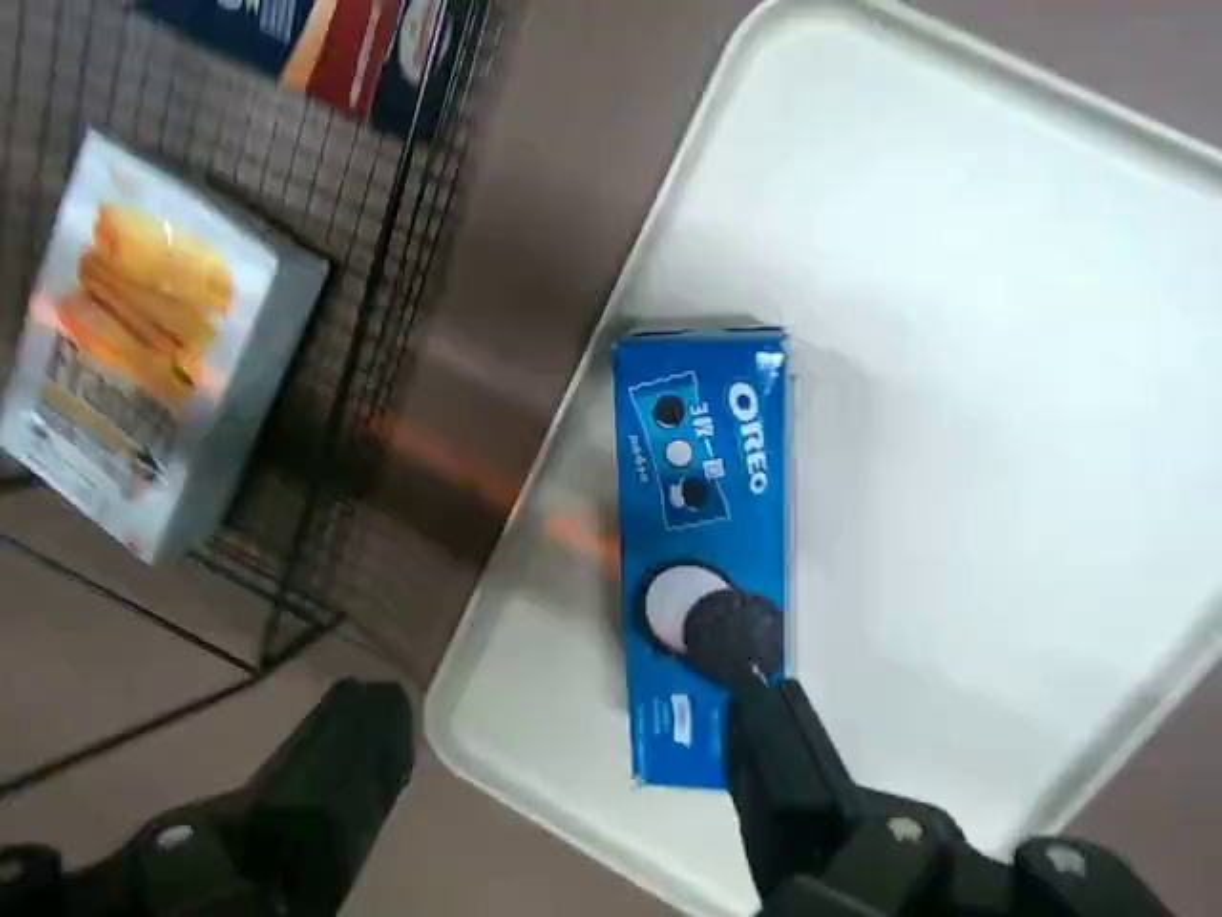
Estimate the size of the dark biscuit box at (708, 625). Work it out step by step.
True span ≈ 17.4 cm
Edge pixels: (699, 330), (714, 785)
Span in pixels = √((714 - 699)² + (785 - 330)²) = 455 px
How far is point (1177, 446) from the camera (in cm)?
27.0
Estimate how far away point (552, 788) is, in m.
0.375
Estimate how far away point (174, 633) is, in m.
0.379
